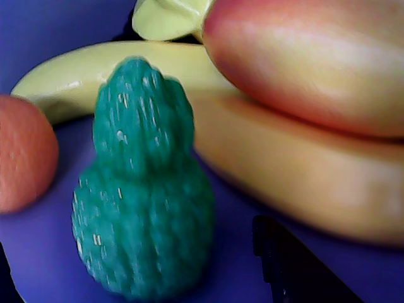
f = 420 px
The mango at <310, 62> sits 13.0 cm from the camera.
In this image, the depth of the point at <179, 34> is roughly 21.4 cm.
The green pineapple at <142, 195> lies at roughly 10.4 cm from the camera.
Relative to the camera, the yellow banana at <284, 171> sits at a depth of 13.6 cm.
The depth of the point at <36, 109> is 17.5 cm.
